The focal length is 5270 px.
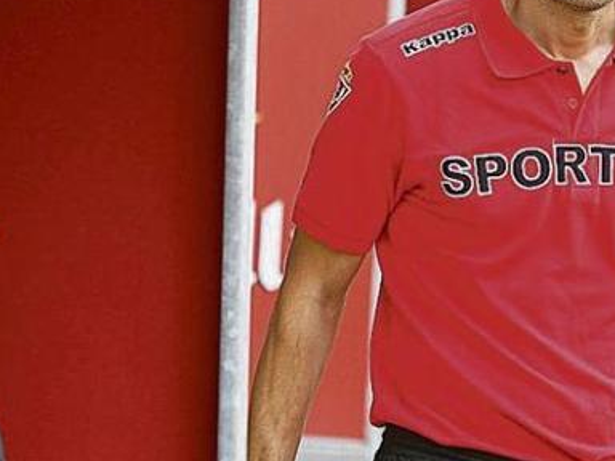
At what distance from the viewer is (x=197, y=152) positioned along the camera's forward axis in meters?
8.46

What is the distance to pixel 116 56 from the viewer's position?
847 centimetres

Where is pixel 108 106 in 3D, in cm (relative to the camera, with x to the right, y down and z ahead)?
(-32, -20, 851)

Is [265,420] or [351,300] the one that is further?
[351,300]

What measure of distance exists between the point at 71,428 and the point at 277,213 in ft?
16.1

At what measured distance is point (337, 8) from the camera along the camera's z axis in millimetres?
14499

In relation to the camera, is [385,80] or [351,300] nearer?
[385,80]

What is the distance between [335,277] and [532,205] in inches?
20.8

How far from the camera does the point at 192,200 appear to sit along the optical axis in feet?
27.9

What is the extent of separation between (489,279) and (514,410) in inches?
8.0

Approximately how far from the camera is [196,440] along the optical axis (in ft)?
28.3

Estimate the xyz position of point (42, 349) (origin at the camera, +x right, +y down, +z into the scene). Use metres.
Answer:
(-0.44, 0.20, 8.68)

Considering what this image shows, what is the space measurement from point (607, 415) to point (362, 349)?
24.1ft

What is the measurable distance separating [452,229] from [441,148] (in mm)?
137

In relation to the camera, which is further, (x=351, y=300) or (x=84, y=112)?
(x=351, y=300)

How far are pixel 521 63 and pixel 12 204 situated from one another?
0.96m

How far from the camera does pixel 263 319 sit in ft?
42.1

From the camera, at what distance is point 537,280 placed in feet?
26.2

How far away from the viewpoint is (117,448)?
342 inches

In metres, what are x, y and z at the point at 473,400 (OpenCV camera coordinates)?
(0.25, 0.26, 8.03)

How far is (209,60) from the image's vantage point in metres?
8.41
